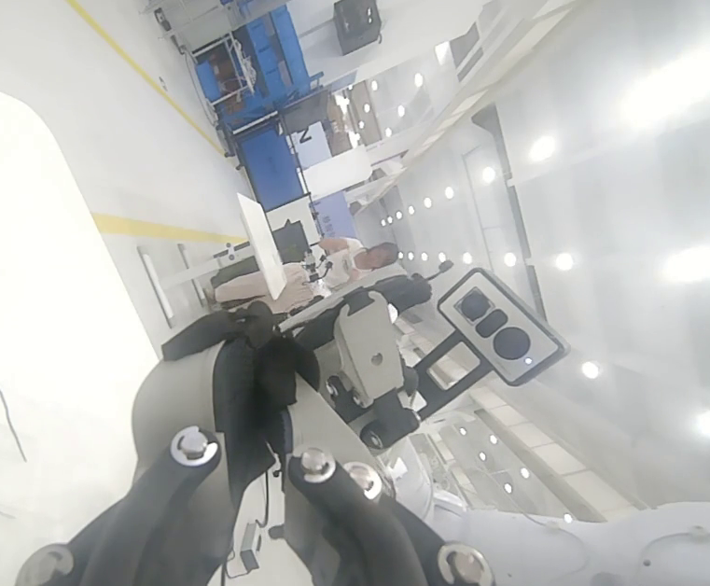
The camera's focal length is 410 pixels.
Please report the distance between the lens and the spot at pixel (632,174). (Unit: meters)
5.13 m
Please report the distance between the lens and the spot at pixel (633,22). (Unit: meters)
5.03 m
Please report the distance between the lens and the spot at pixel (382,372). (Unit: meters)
0.17 m
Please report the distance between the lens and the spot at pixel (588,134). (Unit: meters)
5.52 m
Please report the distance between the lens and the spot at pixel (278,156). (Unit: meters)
6.73 m
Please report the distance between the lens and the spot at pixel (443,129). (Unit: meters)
7.26 m
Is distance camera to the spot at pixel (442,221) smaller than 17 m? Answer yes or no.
yes
